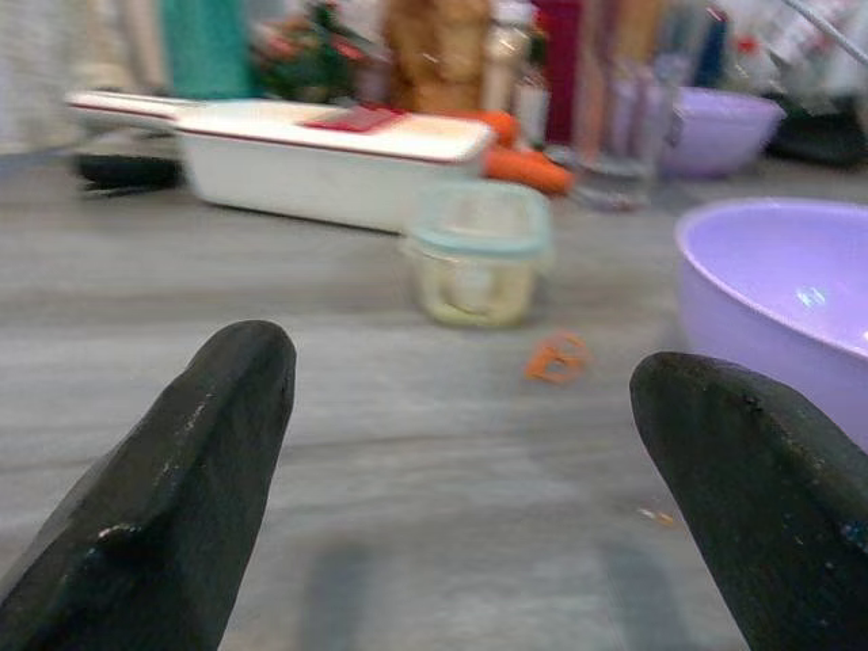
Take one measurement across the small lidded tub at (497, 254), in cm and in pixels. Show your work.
Actual size ≈ 6.7 cm
Opposite edges: (404, 254), (551, 254)
Size in pixels = 551 − 404 = 147 px
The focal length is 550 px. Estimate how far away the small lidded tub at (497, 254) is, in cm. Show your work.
Distance from the camera = focal length × actual size ÷ size in pixels = 550 × 6.7 ÷ 147 = 25.1 cm
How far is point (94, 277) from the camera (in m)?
0.295
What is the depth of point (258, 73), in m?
0.509
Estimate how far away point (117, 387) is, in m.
0.216
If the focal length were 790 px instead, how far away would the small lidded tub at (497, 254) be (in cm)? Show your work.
Distance from the camera = focal length × actual size ÷ size in pixels = 790 × 6.7 ÷ 147 = 36.0 cm
